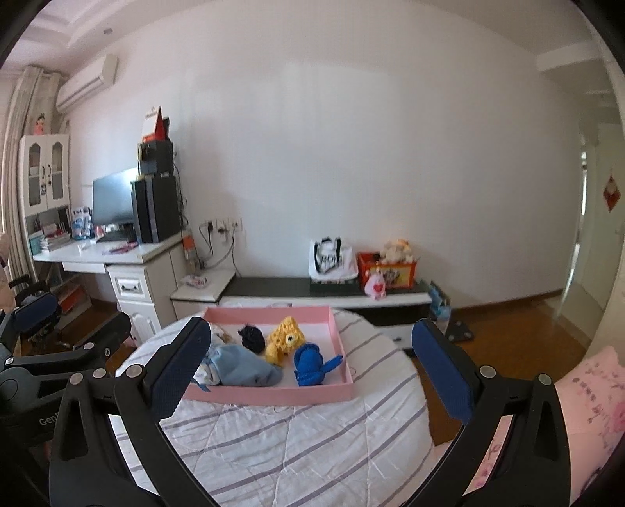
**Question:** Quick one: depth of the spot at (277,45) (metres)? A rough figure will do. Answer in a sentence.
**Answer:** Looking through the camera, the spot at (277,45) is about 1.07m away.

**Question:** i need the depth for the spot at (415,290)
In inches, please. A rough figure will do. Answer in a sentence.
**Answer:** The spot at (415,290) sits 53in from the camera.

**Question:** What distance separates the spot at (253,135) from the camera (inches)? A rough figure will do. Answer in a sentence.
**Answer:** Seen from the camera, the spot at (253,135) lies at a depth of 50in.

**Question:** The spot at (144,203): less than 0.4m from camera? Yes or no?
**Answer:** No

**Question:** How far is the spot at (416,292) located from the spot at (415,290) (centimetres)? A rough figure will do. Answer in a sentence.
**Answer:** The spot at (416,292) and the spot at (415,290) sit about 3cm from each other.

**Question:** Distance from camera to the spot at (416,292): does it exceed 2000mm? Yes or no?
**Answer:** No

